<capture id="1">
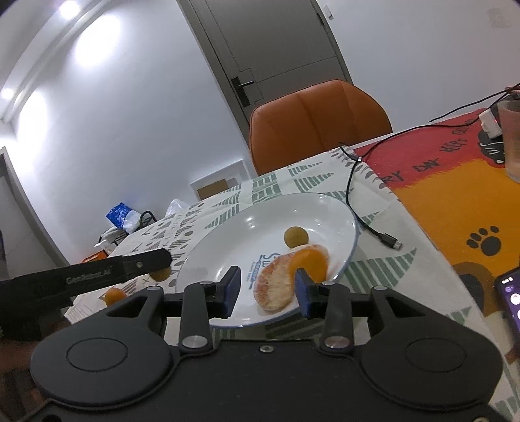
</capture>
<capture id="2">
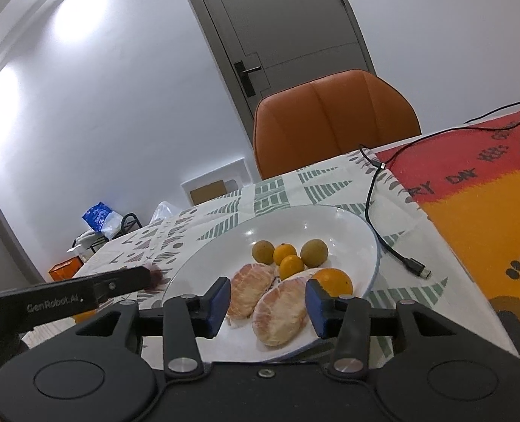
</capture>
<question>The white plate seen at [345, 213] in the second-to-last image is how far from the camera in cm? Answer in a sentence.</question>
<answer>The white plate seen at [345, 213] in the second-to-last image appears at a camera distance of 24.2 centimetres.</answer>
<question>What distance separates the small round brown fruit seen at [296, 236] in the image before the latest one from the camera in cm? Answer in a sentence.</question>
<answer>The distance from the camera to the small round brown fruit seen at [296, 236] in the image before the latest one is 26.6 centimetres.</answer>
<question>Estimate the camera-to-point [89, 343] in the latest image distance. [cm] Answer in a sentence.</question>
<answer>The distance from the camera to point [89, 343] in the latest image is 5.7 centimetres.</answer>
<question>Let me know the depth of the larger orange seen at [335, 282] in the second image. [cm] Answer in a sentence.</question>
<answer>Relative to the camera, the larger orange seen at [335, 282] in the second image sits at a depth of 18.9 centimetres.</answer>
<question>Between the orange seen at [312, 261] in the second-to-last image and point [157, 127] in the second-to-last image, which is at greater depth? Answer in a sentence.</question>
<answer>Comparing point [157, 127] in the second-to-last image and the orange seen at [312, 261] in the second-to-last image, the more distant object is point [157, 127] in the second-to-last image.</answer>
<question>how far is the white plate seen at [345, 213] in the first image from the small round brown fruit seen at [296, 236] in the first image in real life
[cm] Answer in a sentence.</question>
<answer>The vector from the small round brown fruit seen at [296, 236] in the first image to the white plate seen at [345, 213] in the first image has a length of 6.0 centimetres.</answer>
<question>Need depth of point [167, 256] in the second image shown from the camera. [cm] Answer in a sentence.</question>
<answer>Looking through the camera, point [167, 256] in the second image shown is about 42.3 centimetres away.</answer>
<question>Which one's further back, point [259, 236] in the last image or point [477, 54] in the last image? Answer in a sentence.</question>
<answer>Of the pair point [259, 236] in the last image and point [477, 54] in the last image, the one farther out is point [477, 54] in the last image.</answer>
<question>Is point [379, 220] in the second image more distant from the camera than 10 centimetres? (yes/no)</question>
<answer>Yes</answer>
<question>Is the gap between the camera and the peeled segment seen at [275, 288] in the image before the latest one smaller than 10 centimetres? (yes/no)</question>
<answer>No</answer>
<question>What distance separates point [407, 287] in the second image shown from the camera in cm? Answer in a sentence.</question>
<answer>Looking through the camera, point [407, 287] in the second image shown is about 20.0 centimetres away.</answer>
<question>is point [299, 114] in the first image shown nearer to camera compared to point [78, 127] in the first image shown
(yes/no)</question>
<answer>Yes</answer>
